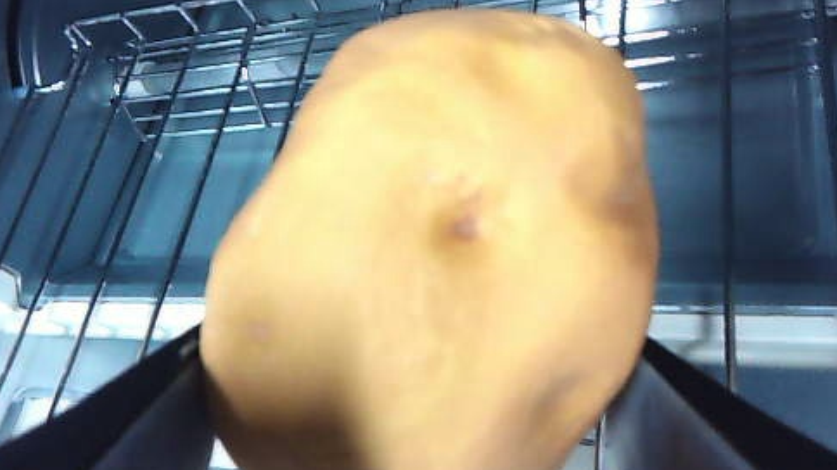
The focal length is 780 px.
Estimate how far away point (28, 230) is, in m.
0.274
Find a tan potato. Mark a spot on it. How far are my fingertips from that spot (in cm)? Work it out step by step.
Where the fingertips would meet: at (412, 337), depth ≈ 13.4 cm
Tan potato: at (431, 280), depth ≈ 8.9 cm
Forward = object depth - fingertip depth = 8.9 - 13.4 = -4.5 cm
Right of the fingertips ≈ 0.2 cm
Down from the fingertips ≈ -1.5 cm
Total distance = √(forward² + right² + down²) = √((-4.5)² + 0.2² + (-1.5)²) = 4.7 cm
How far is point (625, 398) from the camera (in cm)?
11.6
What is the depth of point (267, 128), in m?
0.309
